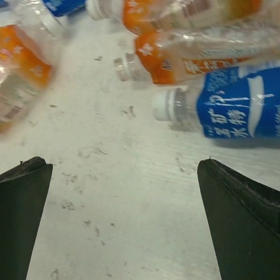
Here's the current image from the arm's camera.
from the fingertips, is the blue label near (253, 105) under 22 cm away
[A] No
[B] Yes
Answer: B
